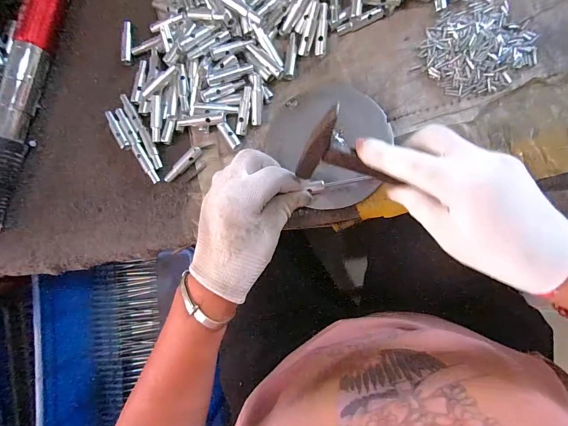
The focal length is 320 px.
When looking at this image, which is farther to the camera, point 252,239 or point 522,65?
point 522,65

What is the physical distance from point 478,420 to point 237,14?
0.41m

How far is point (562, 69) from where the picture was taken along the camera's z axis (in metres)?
0.31

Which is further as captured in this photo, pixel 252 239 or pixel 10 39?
pixel 10 39

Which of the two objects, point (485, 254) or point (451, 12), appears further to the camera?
point (451, 12)

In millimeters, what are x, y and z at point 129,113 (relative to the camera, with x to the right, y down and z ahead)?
(-175, -113, 359)

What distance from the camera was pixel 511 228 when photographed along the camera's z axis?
0.20m

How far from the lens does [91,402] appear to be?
1.982ft

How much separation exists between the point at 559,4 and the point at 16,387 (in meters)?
1.14

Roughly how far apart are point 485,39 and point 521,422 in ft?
1.06

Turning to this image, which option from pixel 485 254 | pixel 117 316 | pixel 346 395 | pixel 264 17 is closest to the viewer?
pixel 485 254

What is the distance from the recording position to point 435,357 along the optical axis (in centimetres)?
27.8

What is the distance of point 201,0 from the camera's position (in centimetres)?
35.0

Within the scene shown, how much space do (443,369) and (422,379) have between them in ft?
0.07

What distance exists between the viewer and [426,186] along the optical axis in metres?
0.22

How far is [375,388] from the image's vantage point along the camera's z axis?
0.860ft

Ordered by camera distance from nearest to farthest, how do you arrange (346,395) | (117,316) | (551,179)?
(346,395) < (551,179) < (117,316)

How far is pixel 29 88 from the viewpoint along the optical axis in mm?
368

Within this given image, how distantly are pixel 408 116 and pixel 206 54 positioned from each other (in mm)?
219

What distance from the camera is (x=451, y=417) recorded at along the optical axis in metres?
0.22

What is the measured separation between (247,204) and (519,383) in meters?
0.25

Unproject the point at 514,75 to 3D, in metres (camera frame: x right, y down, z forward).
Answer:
(0.225, -0.134, 0.310)

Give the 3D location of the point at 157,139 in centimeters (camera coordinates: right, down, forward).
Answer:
(-13.9, -8.1, 34.8)
